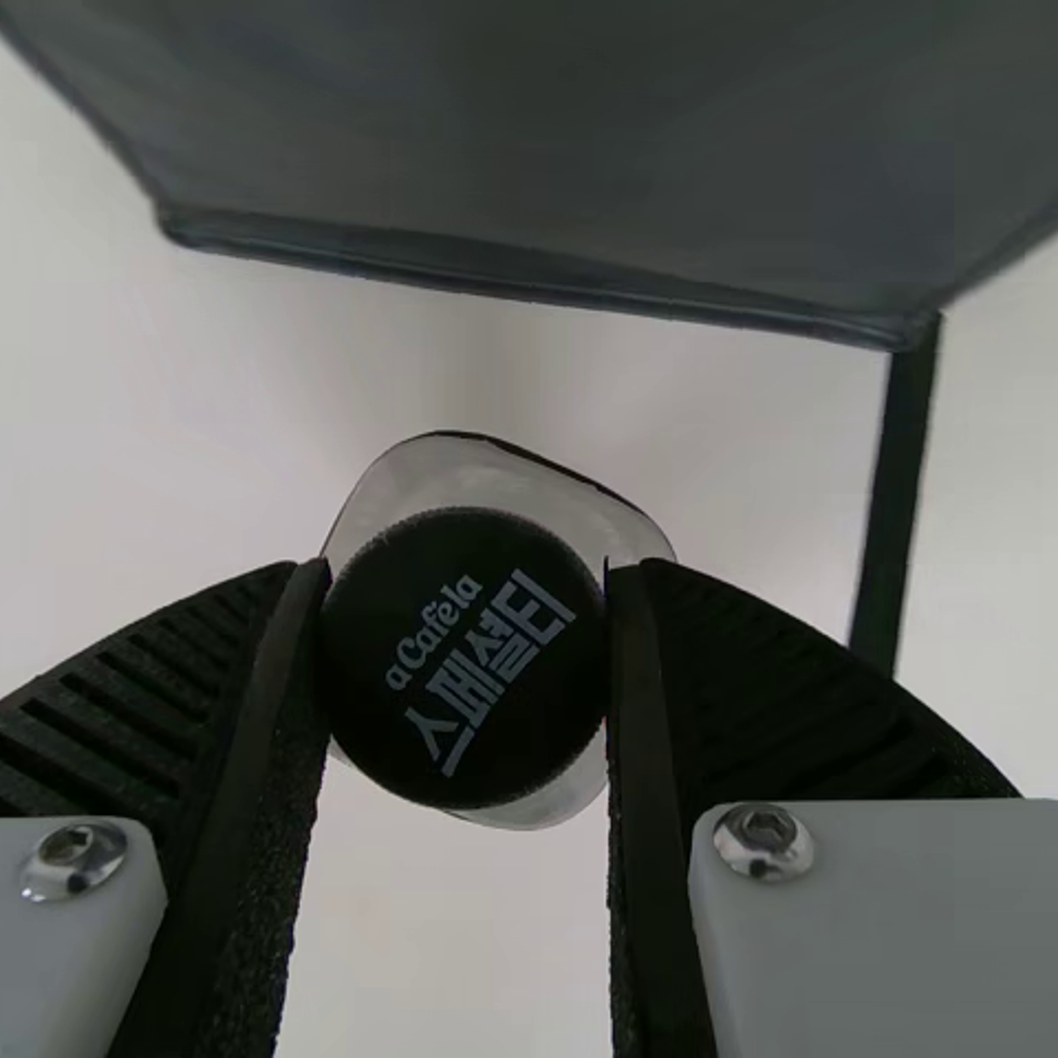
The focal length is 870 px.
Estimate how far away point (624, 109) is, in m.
0.20
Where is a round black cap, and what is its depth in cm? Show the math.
Pixel: (459, 666)
Edge pixels: (461, 510), (461, 807)
Size in pixels = 807 - 510 = 297 px
Actual size ≈ 3.7 cm
Distance from the camera = focal length * actual size / size in pixels = 870 * 3.7 / 297 = 10.8 cm
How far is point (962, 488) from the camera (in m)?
0.33
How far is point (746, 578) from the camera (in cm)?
32.2
